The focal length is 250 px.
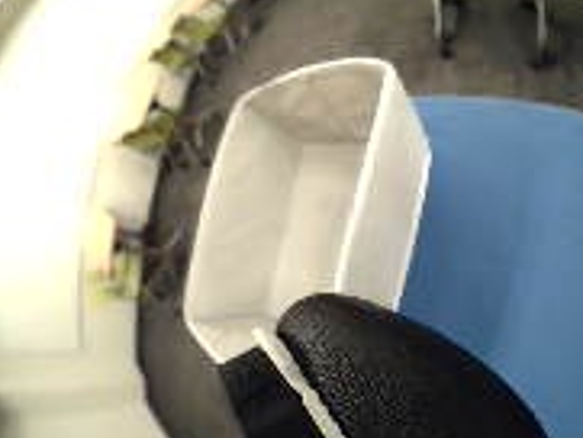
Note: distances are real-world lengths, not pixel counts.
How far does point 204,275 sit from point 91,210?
7.812 feet

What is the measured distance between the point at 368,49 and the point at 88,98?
2.390m

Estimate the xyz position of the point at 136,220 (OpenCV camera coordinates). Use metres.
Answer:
(-1.562, 0.006, 2.284)

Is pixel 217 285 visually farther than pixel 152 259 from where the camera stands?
No

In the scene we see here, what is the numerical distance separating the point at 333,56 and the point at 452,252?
163.0 cm

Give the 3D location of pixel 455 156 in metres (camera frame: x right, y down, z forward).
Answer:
(0.218, -0.086, 0.290)

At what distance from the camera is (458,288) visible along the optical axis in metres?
0.261

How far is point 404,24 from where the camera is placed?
118.0cm

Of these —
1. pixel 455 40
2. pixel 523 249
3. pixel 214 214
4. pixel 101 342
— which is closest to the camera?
pixel 523 249

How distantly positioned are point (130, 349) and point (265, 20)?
148.04 inches

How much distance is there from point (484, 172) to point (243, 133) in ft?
1.091

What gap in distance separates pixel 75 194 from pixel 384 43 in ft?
8.839

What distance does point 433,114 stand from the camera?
317 mm

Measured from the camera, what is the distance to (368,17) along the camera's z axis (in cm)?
135.3

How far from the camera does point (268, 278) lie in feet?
1.286

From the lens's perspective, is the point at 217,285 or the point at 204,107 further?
the point at 204,107

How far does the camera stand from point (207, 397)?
1625mm

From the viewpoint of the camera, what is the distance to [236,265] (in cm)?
36.2

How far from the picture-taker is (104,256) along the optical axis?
5.831ft

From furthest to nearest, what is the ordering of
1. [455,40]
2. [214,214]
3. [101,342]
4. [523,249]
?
[101,342], [455,40], [214,214], [523,249]

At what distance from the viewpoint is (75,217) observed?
6.025ft

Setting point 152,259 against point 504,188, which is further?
point 152,259

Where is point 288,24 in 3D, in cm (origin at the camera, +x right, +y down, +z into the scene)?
(-3.6, -172.3, 185.8)
